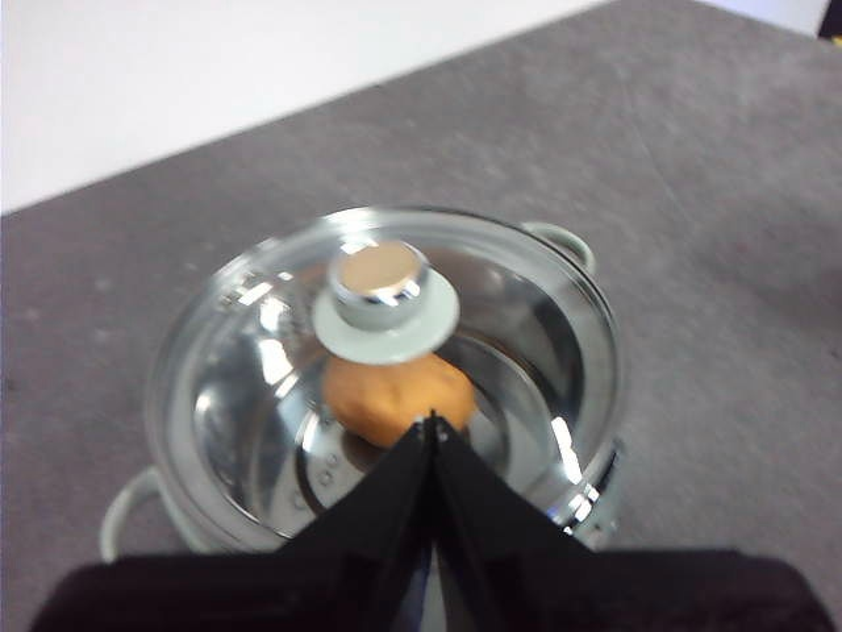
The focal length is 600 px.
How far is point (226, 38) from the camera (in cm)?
69.1
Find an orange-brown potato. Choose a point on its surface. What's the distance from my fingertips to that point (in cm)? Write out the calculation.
Where the fingertips would meet: pixel (430, 437), depth: about 13.3 cm
Orange-brown potato: pixel (375, 400), depth: about 34.2 cm
Ahead = object depth - fingertip depth = 34.2 - 13.3 = 20.9 cm
Right of the fingertips: about -3.2 cm
Down from the fingertips: about 2.1 cm
Distance = sqrt(ahead^2 + right^2 + down^2) = sqrt(20.9^2 + (-3.2)^2 + 2.1^2) = 21.2 cm
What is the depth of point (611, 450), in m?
0.27
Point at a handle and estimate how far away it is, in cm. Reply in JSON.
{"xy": [145, 486], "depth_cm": 29.6}
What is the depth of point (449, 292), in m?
0.29
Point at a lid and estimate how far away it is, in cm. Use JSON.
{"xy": [250, 447], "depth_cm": 34.5}
